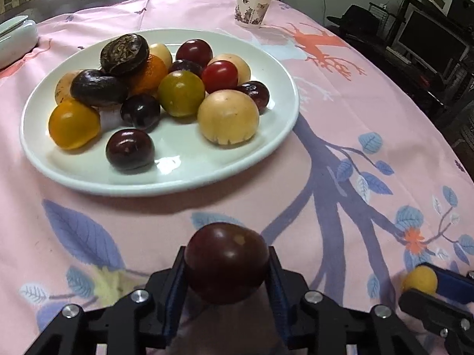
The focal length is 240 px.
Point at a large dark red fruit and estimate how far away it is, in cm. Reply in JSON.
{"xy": [226, 257], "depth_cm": 9.3}
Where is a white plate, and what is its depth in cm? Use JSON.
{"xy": [188, 161], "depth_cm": 16.5}
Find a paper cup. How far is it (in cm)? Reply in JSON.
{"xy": [252, 0], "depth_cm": 31.6}
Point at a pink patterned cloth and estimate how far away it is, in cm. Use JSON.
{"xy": [365, 195], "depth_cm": 17.5}
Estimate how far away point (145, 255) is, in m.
0.130
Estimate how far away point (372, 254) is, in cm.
14.5
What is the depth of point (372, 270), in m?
0.139
